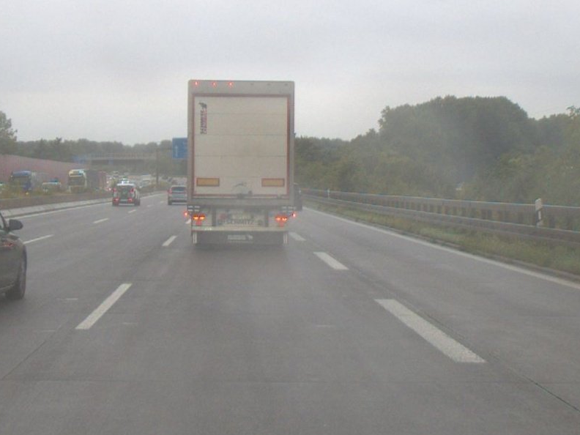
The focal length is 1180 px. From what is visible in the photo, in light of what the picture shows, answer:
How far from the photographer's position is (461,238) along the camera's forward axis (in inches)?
1251

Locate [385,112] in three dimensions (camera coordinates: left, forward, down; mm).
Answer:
(-2240, 27765, -2347)

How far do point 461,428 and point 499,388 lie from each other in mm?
1708

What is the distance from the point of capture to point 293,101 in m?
27.8

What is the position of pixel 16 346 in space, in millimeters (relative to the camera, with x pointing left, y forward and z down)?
(2637, 11363, 1179)

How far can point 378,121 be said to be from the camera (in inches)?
1085

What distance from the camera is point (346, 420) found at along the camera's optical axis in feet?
26.0

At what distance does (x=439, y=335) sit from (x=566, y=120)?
26649 mm

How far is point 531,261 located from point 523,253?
0.90 meters

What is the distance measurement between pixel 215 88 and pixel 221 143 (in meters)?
1.23

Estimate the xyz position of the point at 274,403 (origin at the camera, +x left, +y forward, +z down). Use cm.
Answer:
(12, 857, 128)

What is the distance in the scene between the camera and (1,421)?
7722mm

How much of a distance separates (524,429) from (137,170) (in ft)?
67.1

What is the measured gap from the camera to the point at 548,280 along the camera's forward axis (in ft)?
65.1

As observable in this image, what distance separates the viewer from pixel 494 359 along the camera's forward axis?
10.8 metres

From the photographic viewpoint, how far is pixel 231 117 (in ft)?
90.7

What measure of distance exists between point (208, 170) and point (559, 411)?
19800 mm

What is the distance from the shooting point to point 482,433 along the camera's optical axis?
753cm
